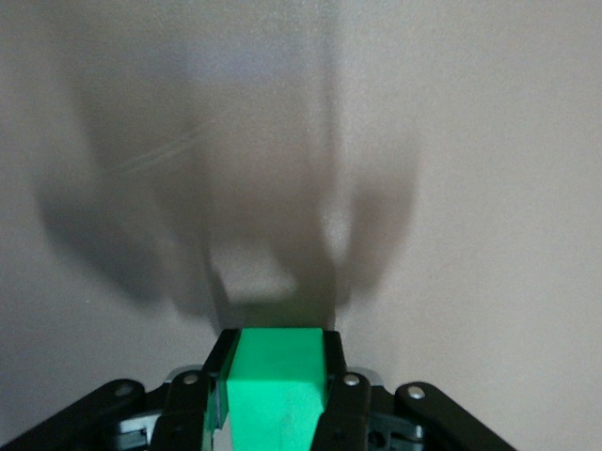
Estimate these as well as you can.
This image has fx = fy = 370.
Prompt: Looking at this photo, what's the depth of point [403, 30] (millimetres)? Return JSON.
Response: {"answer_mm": 119}

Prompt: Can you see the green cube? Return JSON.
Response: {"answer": true}

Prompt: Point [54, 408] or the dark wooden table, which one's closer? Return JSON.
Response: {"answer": null}

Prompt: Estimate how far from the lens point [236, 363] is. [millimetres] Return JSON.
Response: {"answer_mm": 127}

